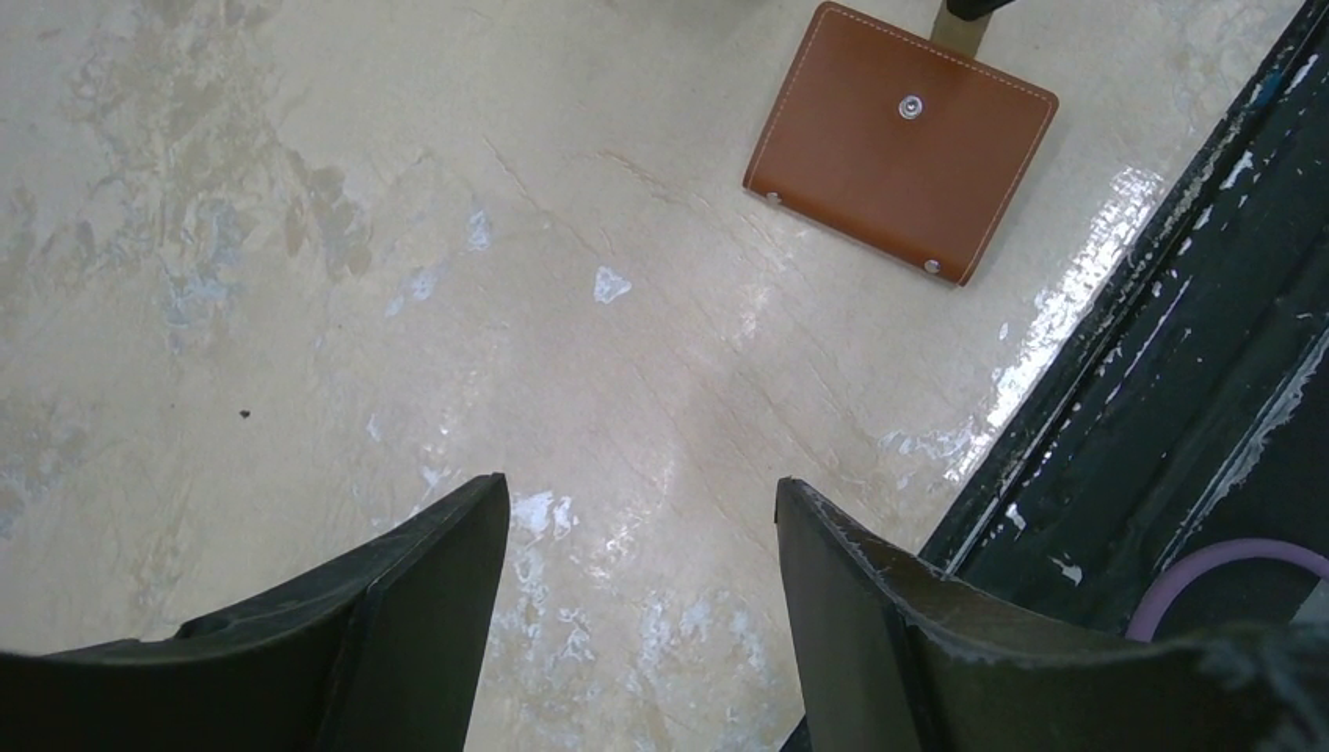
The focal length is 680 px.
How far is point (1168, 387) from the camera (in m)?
0.273
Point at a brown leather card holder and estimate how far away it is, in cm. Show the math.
Pixel: (906, 129)
Edges: (781, 89), (1013, 192)
Size in the image = sqrt((1013 - 781)**2 + (192 - 89)**2) = 254 px
True size ~ 10.4 cm
Distance from the camera = focal length * true size / size in the image = 680 * 10.4 / 254 = 27.8 cm
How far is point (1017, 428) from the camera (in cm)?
28.4
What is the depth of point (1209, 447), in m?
0.269
